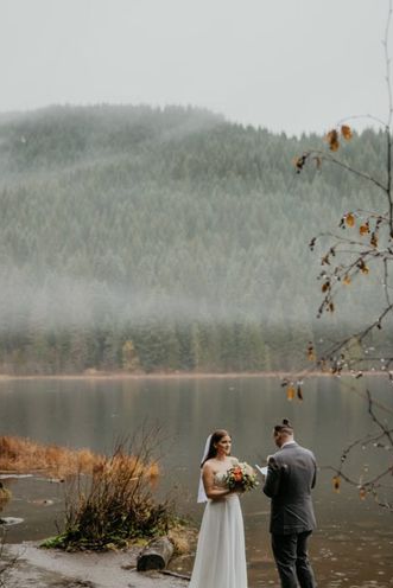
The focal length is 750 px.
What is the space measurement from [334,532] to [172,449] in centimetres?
1701

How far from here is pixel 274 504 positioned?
8823 mm

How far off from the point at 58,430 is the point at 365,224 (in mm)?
41716

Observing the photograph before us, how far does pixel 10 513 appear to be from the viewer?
1952cm

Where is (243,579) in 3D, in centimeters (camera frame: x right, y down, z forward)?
(60, 363, 959)

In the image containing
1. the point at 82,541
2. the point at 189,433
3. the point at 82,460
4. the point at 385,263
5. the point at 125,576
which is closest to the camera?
the point at 385,263

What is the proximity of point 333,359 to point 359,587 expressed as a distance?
10244mm

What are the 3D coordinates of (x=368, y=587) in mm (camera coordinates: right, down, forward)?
(3061, 5224, 13401)

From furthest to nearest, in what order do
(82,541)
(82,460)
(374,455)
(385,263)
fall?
(374,455), (82,460), (82,541), (385,263)

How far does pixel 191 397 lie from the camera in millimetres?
78784

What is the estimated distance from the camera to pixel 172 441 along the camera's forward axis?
36.9 metres

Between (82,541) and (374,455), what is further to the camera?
(374,455)

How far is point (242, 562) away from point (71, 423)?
41.3m

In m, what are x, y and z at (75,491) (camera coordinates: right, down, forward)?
(-3.86, 6.30, 24.11)

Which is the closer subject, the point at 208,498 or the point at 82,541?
the point at 208,498

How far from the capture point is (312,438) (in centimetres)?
4022

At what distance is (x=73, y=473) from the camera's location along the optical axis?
1066 inches

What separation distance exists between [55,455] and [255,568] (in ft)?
56.4

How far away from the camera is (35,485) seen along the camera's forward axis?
25.4m

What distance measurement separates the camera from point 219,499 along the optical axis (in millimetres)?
9612

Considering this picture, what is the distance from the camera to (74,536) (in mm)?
14177

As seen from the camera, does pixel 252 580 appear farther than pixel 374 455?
No

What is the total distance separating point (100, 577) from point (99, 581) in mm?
296
